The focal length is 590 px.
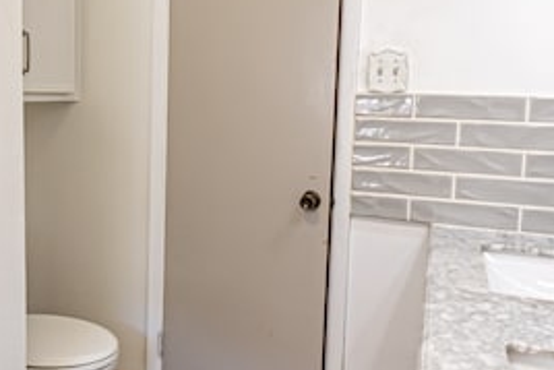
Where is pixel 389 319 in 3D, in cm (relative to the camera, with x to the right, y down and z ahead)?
(34, 43, 199)

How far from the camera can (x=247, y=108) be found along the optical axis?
1996 millimetres

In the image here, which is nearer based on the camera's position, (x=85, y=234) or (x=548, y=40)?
(x=548, y=40)

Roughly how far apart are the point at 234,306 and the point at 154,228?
40cm

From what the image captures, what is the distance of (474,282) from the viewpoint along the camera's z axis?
135cm

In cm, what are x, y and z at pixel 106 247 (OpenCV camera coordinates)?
(-67, 24, 224)

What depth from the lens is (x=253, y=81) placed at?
1976 mm

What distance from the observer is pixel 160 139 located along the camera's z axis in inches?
82.4

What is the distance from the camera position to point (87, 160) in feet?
7.21

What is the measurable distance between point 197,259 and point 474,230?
3.01ft

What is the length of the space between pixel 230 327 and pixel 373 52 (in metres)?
1.06

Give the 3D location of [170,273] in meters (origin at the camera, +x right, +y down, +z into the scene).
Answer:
(-0.41, 0.33, 2.17)

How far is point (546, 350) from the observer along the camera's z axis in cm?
99

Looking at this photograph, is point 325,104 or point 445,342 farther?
point 325,104

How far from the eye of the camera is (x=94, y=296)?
228 cm

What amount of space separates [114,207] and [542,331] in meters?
1.56

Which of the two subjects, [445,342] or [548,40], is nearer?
[445,342]

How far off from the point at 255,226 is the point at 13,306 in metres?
0.94

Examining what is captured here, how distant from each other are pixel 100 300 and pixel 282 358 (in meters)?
0.75

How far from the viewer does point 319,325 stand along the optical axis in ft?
6.67

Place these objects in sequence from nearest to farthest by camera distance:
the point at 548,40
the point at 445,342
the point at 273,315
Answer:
the point at 445,342, the point at 548,40, the point at 273,315

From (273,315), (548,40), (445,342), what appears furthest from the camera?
(273,315)

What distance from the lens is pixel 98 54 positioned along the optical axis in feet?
6.96
